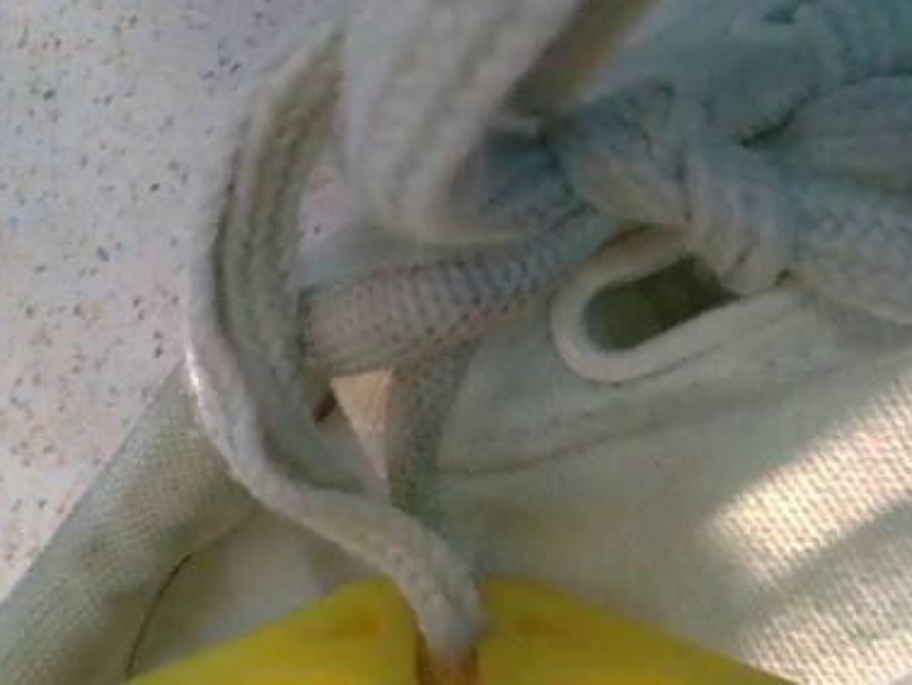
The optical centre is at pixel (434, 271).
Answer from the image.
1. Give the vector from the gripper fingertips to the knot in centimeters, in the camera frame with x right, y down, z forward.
(1.6, -4.5, -1.2)
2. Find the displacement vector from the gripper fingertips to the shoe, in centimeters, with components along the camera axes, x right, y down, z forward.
(3.0, -2.9, -0.5)
